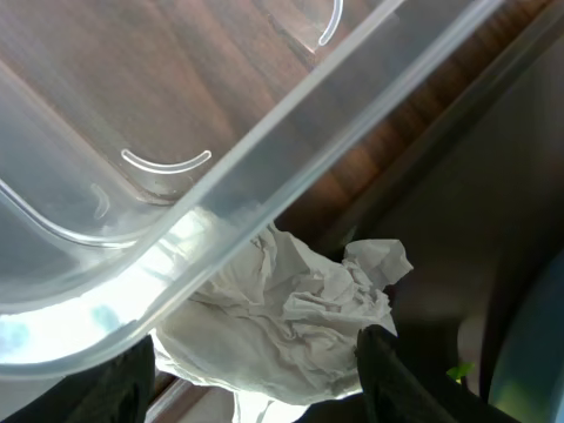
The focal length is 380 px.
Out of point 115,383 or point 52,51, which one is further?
point 52,51

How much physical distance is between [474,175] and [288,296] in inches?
3.58

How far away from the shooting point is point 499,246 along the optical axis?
148 millimetres

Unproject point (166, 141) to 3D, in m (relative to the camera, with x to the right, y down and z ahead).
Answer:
(-0.041, -0.025, 0.133)

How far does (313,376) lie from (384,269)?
2.25 inches

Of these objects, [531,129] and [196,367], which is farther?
[531,129]

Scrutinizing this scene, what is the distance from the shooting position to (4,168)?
0.126 metres

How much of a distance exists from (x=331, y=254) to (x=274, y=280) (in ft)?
0.145

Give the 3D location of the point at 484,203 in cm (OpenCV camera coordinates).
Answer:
(7.5, -0.3, 14.7)

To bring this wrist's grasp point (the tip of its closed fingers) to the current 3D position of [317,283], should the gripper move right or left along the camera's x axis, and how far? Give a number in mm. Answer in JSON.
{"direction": "right", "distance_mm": 18}

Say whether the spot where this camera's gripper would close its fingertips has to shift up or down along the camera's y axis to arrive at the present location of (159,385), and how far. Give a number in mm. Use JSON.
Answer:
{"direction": "down", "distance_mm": 29}

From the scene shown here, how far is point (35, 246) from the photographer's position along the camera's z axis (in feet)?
0.414

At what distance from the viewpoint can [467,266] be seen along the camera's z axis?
14.7cm

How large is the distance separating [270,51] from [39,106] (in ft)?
0.275

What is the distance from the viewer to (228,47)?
5.26 inches

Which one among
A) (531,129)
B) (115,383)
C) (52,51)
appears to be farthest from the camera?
(531,129)

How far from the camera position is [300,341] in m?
0.096

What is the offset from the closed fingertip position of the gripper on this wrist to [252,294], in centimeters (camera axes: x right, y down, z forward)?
(0.1, -1.2, 0.5)

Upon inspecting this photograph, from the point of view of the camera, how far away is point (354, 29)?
0.138 metres

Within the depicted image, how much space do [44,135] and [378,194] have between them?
0.121 metres

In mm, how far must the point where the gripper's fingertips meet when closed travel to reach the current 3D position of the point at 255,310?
9

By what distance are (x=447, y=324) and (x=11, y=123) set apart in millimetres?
174

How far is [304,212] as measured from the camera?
0.140 meters

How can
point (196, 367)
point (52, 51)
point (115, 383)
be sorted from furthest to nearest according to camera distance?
point (52, 51), point (196, 367), point (115, 383)

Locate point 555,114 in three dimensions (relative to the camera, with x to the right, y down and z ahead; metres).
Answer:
(0.101, -0.036, 0.149)

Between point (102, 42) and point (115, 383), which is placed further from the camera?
point (102, 42)

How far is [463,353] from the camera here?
0.488ft
